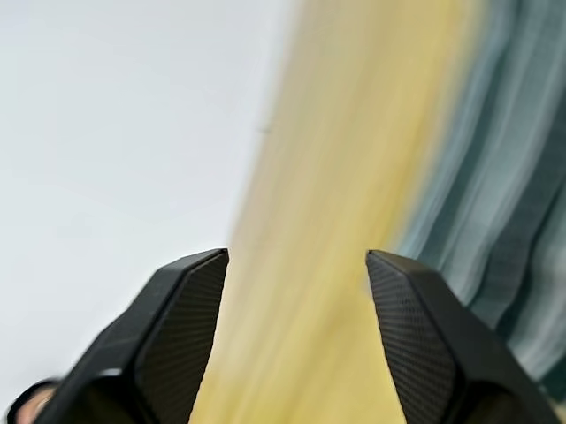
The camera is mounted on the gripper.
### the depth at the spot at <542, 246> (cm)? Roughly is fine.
12

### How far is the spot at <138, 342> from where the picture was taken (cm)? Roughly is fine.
5

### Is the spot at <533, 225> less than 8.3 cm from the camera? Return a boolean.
False

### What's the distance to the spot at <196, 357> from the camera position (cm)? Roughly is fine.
7

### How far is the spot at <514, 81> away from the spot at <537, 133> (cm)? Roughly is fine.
4

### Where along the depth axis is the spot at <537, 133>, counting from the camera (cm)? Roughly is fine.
14

